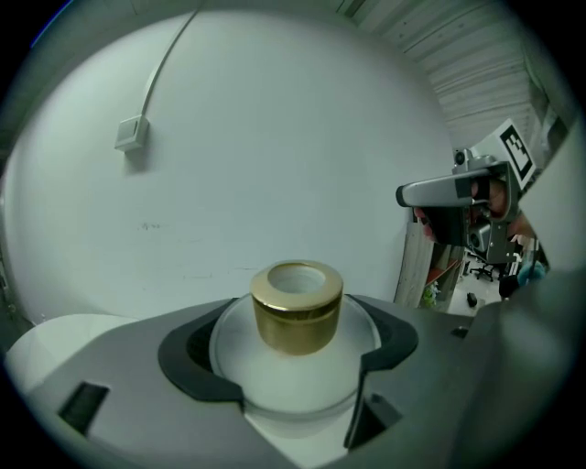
Question: Would the surface at (222,272) be more than 0.2 metres from the camera in this shot?
A) Yes
B) No
Answer: A) Yes

Question: Say the depth of the surface at (233,178).
A) 0.58 metres
B) 0.31 metres
C) 0.17 metres
D) 0.09 metres
Answer: B) 0.31 metres

Question: How far into the scene is the surface at (180,200), counting from the camera?
A) 0.28 metres
B) 0.12 metres
C) 0.43 metres
D) 0.19 metres
Answer: A) 0.28 metres

